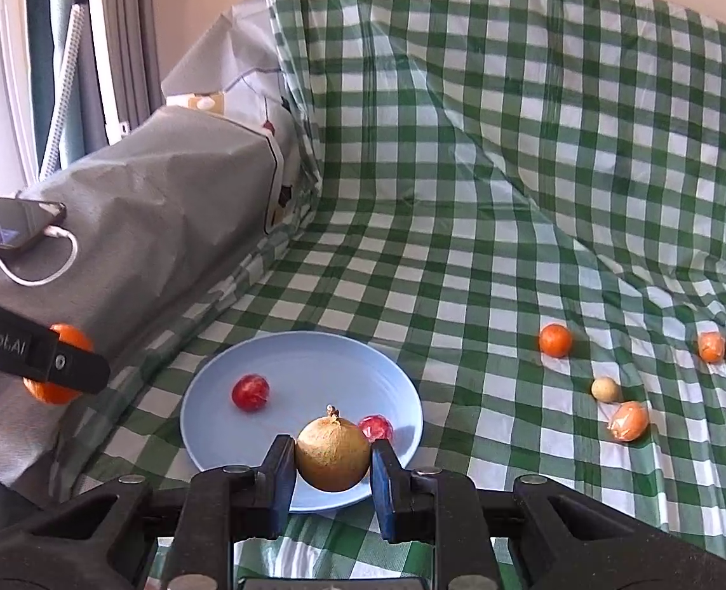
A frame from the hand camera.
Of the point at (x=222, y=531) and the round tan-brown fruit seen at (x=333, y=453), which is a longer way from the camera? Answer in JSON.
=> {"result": "round tan-brown fruit seen at (x=333, y=453)"}
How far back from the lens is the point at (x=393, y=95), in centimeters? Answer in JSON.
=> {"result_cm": 68.3}
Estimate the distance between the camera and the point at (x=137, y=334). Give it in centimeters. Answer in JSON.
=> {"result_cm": 42.3}
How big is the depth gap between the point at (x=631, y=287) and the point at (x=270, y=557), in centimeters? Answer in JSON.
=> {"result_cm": 26.1}
